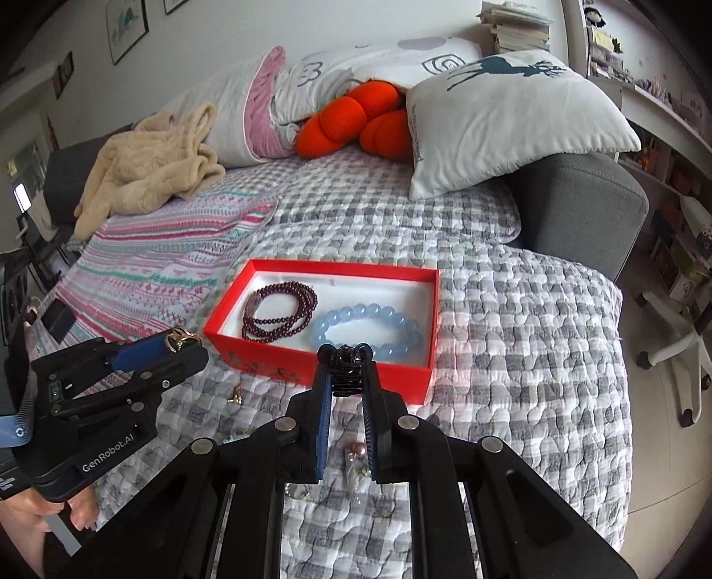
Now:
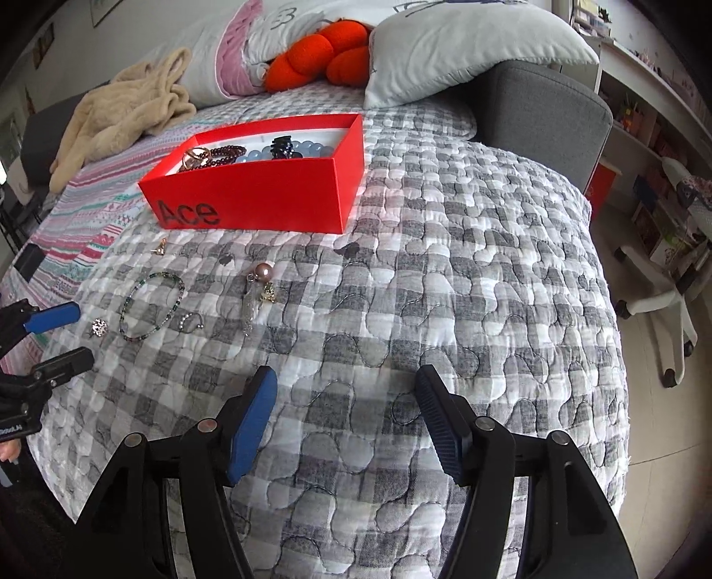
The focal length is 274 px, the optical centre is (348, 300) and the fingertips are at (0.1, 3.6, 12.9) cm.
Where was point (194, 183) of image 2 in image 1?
[272, 353]
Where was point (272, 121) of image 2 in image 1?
[340, 261]
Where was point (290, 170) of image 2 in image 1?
[386, 372]
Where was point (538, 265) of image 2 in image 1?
[575, 411]
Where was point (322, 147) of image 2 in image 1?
[405, 320]
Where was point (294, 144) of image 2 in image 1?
[373, 309]
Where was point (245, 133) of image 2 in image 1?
[311, 271]
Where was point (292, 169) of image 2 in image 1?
[388, 372]
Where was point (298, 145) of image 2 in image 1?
[378, 310]
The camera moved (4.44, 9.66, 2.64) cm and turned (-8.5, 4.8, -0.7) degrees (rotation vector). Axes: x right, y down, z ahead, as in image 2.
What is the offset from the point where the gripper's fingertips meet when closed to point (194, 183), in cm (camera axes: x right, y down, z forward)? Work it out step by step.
Same point in image 1: (272, 353)
Lens distortion: too large to triangulate
Depth: about 16.5 cm
Right of the camera: about -11.3 cm
Down from the camera: about -8.6 cm
Offset = (right, down, depth) - fingertips = (-11.3, -8.6, 16.5) - (0.1, 3.6, 12.9) = (-11.4, -12.2, 3.6) cm
If I closed now, would that point be between the fingertips? no
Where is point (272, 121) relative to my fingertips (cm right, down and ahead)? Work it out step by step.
Same point in image 1: (340, 261)
Lens distortion: too large to triangulate
Depth: about 20.2 cm
Right of the camera: about -6.9 cm
Down from the camera: about -16.2 cm
Offset = (right, down, depth) - fingertips = (-6.9, -16.2, 20.2) - (0.1, 3.6, 12.9) = (-7.0, -19.8, 7.3) cm
If I closed now, would that point be between the fingertips? no
